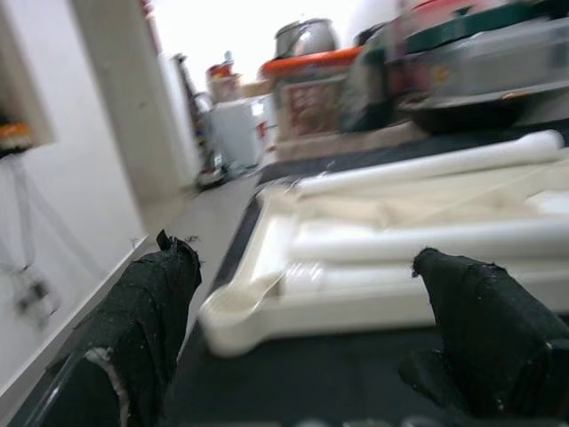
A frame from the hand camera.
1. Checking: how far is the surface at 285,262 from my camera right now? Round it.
37 cm
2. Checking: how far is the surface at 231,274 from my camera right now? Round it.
44 cm
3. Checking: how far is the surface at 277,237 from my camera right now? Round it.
50 cm
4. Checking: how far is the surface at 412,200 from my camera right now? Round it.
52 cm
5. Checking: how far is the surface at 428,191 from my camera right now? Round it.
55 cm
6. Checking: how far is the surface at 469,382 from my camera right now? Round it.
8 cm
